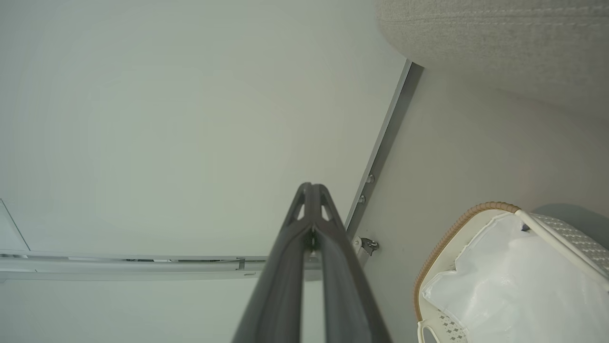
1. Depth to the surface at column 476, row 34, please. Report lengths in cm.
Maybe 19.9cm.
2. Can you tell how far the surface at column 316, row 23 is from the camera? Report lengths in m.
Estimated at 0.593m.
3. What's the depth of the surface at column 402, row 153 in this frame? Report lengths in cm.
Roughly 81.5cm from the viewpoint.
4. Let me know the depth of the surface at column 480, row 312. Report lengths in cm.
Depth: 43.6cm.
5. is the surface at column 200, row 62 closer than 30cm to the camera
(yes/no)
no
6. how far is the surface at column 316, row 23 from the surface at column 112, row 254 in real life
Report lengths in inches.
Roughly 41.8in in a straight line.
